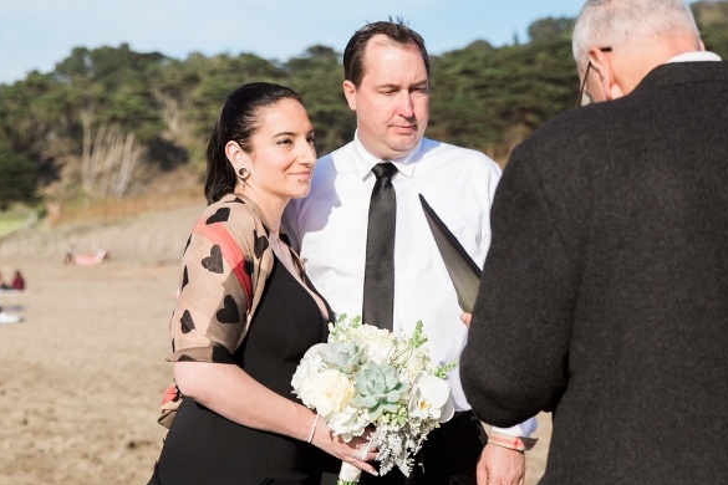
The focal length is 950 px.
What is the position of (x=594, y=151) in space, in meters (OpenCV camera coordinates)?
(0.48, -0.19, 1.94)

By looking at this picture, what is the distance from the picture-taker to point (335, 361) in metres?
2.96

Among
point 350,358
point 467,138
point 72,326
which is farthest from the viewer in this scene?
point 467,138

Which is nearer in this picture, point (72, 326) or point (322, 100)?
point (72, 326)

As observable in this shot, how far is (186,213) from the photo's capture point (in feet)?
191

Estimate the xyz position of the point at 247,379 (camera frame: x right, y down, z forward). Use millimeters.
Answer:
(-365, 430, 3018)

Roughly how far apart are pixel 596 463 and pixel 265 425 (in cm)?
133

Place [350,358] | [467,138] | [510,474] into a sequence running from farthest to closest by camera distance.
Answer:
[467,138], [510,474], [350,358]

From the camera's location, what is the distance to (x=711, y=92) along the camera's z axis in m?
2.01

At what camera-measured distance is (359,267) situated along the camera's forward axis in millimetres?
3766

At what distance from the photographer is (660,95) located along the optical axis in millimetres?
2002

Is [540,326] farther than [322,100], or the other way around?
[322,100]

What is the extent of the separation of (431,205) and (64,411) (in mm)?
8949

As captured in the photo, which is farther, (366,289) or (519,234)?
(366,289)

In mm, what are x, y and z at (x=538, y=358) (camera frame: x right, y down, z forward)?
(369, 246, 2006)

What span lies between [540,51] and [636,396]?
67.1 meters

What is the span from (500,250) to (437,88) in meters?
72.5

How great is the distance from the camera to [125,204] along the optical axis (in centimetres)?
6286

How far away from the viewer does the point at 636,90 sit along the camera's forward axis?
81.0 inches

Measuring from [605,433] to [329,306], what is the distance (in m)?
1.70

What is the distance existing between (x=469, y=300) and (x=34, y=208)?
78408mm

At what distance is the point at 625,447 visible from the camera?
1.96 metres

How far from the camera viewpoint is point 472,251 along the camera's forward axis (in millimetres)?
3837
